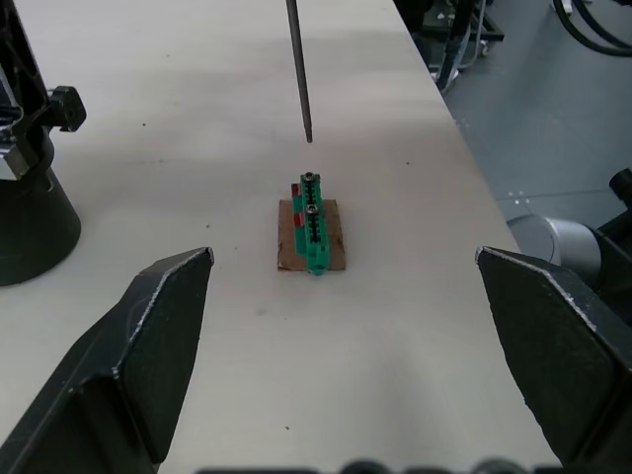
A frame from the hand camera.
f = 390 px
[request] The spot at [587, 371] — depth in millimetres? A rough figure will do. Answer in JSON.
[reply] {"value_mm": 63}
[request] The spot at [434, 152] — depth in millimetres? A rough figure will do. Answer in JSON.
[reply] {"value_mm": 222}
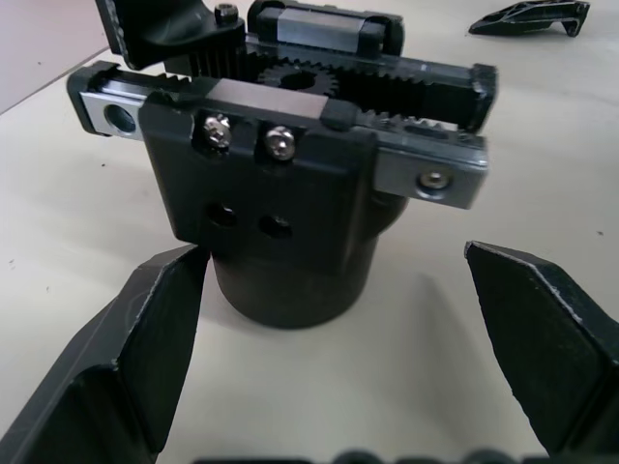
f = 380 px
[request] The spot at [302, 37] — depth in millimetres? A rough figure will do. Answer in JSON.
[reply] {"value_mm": 79}
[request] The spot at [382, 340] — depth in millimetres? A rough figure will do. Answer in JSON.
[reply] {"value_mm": 104}
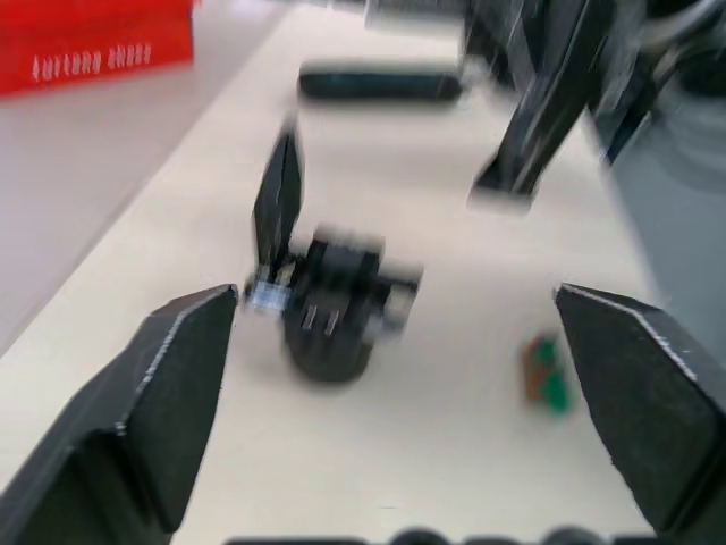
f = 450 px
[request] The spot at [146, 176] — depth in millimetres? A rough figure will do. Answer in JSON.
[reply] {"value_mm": 346}
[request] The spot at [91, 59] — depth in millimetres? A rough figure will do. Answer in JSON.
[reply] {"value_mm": 403}
